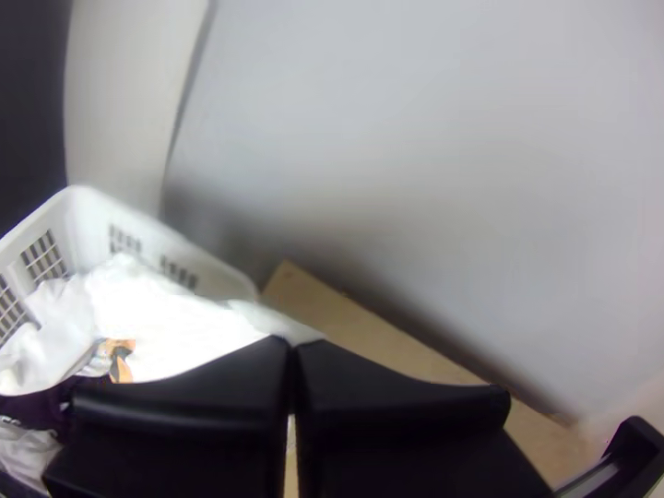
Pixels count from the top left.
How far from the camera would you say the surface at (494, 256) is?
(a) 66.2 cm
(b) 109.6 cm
(a) 66.2 cm
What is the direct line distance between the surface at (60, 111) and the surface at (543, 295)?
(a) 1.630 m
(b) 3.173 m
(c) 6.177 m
(a) 1.630 m
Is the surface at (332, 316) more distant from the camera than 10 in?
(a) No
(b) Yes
(b) Yes
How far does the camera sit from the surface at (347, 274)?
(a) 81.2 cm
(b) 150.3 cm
(a) 81.2 cm
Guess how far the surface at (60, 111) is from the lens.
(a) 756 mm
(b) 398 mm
(a) 756 mm
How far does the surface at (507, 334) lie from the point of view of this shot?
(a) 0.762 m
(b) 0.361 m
(a) 0.762 m
